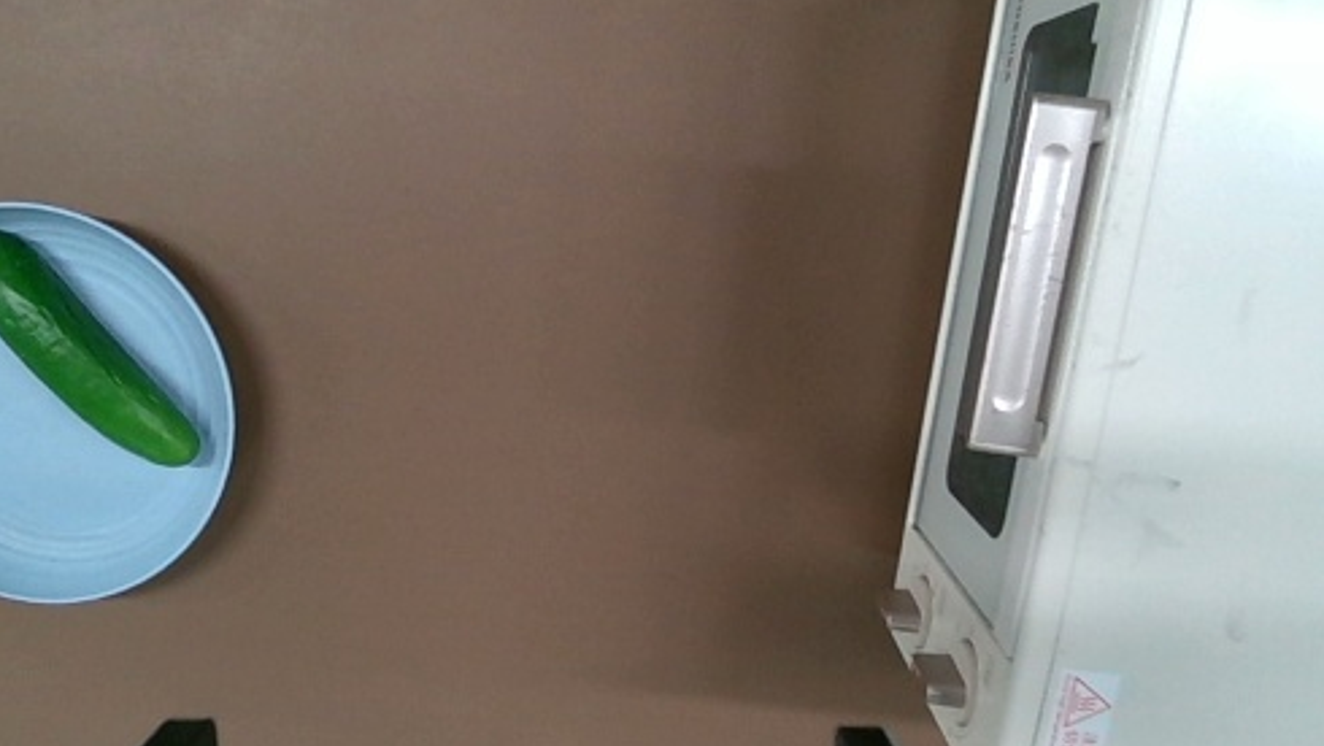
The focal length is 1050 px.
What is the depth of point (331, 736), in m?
0.632
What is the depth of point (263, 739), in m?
0.633
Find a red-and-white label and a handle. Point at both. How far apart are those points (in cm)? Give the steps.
Red-and-white label: at (1090, 693), depth ≈ 39.4 cm
Handle: at (1065, 125), depth ≈ 37.1 cm
Difference in the image plane ≈ 21.2 cm
Depth difference = 39.4 − 37.1 = 2.3 cm
Distance = √(difference in the image plane² + depth difference²) = √(21.2² + 2.3²) = 21.3 cm
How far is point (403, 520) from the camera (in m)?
0.605
